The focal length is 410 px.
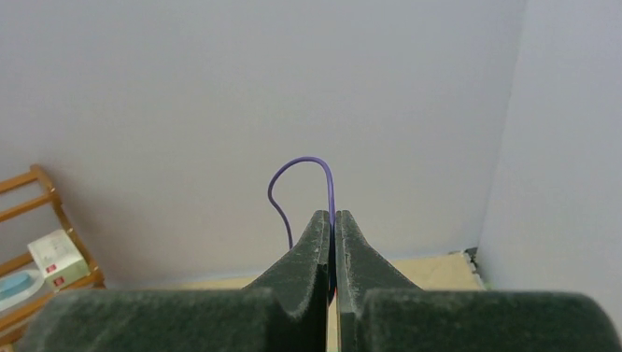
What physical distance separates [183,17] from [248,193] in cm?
31.0

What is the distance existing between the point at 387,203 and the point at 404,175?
0.226 feet

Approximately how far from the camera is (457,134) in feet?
2.281

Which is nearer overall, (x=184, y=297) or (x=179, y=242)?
(x=184, y=297)

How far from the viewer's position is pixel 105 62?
59.5 centimetres

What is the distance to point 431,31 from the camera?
0.593 m

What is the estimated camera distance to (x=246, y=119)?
2.161 ft

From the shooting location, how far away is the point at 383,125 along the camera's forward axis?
0.678 meters

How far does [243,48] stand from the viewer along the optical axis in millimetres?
594

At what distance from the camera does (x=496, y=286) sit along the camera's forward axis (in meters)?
0.763

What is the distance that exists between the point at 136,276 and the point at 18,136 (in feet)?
1.110

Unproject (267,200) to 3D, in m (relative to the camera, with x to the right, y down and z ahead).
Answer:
(-0.078, 0.044, 0.749)

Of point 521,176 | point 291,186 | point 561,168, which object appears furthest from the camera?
point 291,186

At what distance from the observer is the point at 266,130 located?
0.671m

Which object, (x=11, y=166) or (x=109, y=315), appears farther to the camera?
(x=11, y=166)

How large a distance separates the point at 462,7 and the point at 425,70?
103 mm

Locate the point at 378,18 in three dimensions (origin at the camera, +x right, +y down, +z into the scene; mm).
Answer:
(98, -227, 579)

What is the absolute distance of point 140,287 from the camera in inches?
33.59

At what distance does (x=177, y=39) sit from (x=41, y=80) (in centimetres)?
21.0

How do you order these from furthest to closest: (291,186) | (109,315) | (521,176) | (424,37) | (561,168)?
(291,186) > (521,176) > (424,37) > (561,168) > (109,315)

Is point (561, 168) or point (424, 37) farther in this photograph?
point (424, 37)

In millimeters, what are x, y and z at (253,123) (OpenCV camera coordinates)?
(-91, -84, 662)

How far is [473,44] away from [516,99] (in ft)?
0.388
